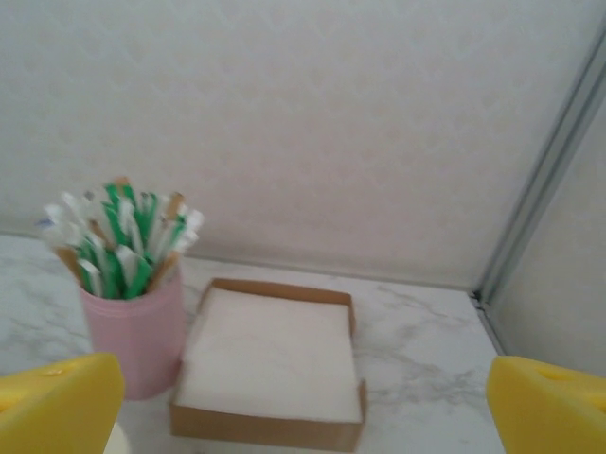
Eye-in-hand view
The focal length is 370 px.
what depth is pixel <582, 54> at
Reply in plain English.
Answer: The camera sees pixel <582, 54> at a depth of 0.51 m.
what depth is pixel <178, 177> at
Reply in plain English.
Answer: The camera sees pixel <178, 177> at a depth of 0.62 m.
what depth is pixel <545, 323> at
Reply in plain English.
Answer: The camera sees pixel <545, 323> at a depth of 0.57 m.
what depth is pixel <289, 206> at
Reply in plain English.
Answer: The camera sees pixel <289, 206> at a depth of 0.65 m.
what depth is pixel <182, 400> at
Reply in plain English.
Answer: The camera sees pixel <182, 400> at a depth of 0.39 m.
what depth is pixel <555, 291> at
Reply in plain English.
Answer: The camera sees pixel <555, 291> at a depth of 0.56 m.
